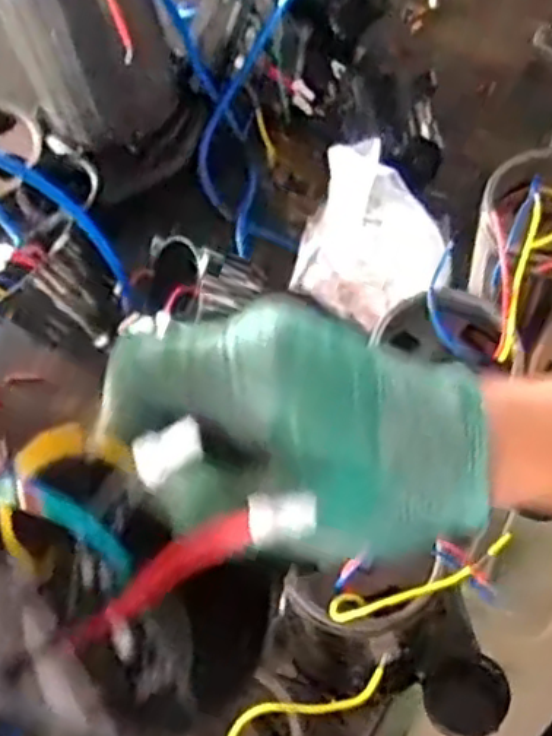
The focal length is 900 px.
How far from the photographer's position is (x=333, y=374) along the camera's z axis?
286mm

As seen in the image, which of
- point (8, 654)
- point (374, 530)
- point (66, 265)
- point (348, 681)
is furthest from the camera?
point (66, 265)

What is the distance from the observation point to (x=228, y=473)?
28.9cm

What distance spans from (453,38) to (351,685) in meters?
0.599

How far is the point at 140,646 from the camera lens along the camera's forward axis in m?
0.295

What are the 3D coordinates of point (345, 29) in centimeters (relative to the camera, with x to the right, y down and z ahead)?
(6.3, -29.2, 82.2)

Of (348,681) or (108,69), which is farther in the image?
(108,69)

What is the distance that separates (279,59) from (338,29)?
0.056 metres

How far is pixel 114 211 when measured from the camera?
762mm

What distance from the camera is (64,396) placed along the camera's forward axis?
0.745m

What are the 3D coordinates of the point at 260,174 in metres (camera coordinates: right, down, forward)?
(-0.011, -0.162, 0.794)

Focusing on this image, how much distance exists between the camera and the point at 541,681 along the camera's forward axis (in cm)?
121.0

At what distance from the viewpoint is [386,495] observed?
0.946 ft

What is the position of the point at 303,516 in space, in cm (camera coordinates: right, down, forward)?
(0.8, 4.6, 27.2)

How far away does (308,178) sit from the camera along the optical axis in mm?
795

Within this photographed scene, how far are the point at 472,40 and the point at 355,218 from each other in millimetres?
297

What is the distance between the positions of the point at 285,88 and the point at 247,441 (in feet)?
1.927

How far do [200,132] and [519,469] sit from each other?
558 mm

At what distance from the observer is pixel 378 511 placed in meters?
0.289

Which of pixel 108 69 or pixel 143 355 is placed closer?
pixel 143 355

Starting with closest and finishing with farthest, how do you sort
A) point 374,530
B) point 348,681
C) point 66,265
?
1. point 374,530
2. point 348,681
3. point 66,265

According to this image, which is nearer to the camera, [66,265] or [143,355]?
[143,355]

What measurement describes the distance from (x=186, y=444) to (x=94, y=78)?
550 mm
